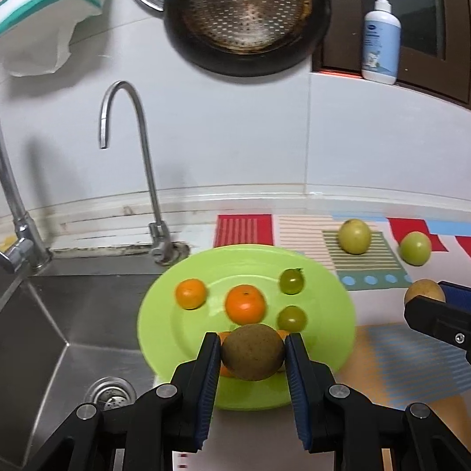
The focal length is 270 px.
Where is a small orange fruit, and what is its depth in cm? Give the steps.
Location: (244, 305)
Edges: (224, 304), (265, 304)
Apparent size = 265 - 224 = 41 px
Real size ≈ 3.9 cm
Depth = focal length * real size / apparent size = 270 * 3.9 / 41 = 25.7 cm
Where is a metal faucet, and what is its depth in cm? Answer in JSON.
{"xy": [165, 253], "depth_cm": 37.5}
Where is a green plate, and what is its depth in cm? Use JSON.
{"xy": [170, 333], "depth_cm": 24.7}
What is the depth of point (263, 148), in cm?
38.6
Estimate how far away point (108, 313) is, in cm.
42.3
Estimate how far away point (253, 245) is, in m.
0.350
